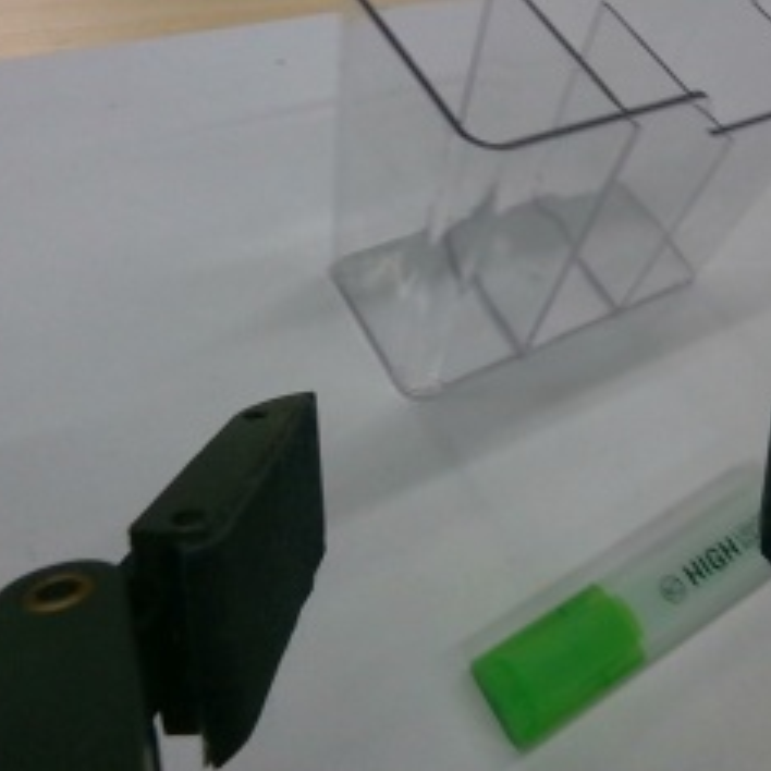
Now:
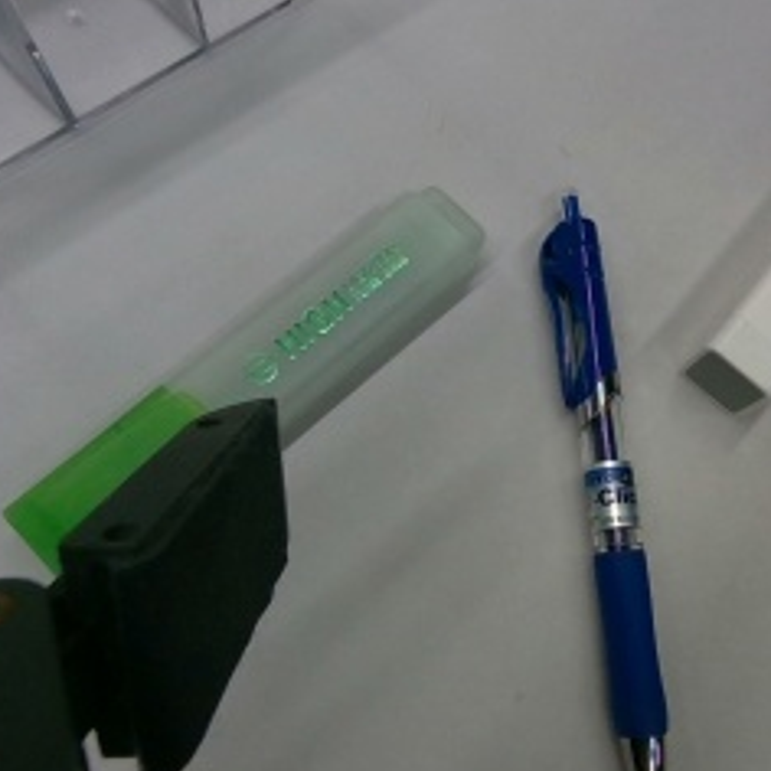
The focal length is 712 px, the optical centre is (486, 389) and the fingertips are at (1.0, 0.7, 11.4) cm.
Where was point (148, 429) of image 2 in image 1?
[593, 624]
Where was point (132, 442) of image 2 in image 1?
[581, 631]
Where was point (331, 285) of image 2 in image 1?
[725, 530]
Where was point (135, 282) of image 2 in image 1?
[557, 487]
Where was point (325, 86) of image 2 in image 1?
[699, 358]
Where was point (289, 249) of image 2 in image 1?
[670, 485]
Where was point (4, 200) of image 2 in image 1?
[467, 399]
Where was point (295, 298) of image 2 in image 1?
[699, 535]
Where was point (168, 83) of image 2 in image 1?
[587, 333]
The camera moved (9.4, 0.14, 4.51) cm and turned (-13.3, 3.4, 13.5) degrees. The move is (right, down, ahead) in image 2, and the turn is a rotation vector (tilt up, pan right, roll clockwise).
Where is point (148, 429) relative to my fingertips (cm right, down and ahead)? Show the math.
Same point in image 1: (593, 624)
Lens distortion: small
Without the rotation = (593, 624) rotated by (13.3, -3.4, -13.5) degrees = (577, 427)
Disparity in x = 577 - 148 = 429 px
Pixels from centre = 577 - 486 = 91 px
Depth = (focal length * move right - pixels from centre * move ahead) / disparity = (712 * 9.4 - 91 * 4.51) / 429 = (6692.8 - 410.41) / 429 = 6282.39 / 429 = 14.6 cm
Right of the camera = (x - centre x) * depth / focal length = (148 - 486) * 14.6 / 712 = -6.9 cm
Down from the camera = (y - centre y) * depth / focal length = (429 - 389) * 14.6 / 712 = 0.8 cm
From the fingertips = (right, down, depth) - fingertips = (-6.9, 0.8, 14.6) - (1.0, 0.7, 11.4) = (-7.9, 0.1, 3.2) cm
Between the fingers? no
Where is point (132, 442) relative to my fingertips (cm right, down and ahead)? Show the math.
Same point in image 1: (581, 631)
Lens distortion: small
Without the rotation = (581, 631) rotated by (13.3, -3.4, -13.5) degrees = (567, 435)
Disparity in x = 567 - 132 = 435 px
Pixels from centre = 567 - 486 = 81 px
Depth = (focal length * move right - pixels from centre * move ahead) / disparity = (712 * 9.4 - 81 * 4.51) / 435 = (6692.8 - 365.31) / 435 = 6327.49 / 435 = 14.5 cm
Right of the camera = (x - centre x) * depth / focal length = (132 - 486) * 14.5 / 712 = -7.2 cm
Down from the camera = (y - centre y) * depth / focal length = (442 - 389) * 14.5 / 712 = 1.1 cm
From the fingertips = (right, down, depth) - fingertips = (-7.2, 1.1, 14.5) - (1.0, 0.7, 11.4) = (-8.2, 0.4, 3.1) cm
Between the fingers? no
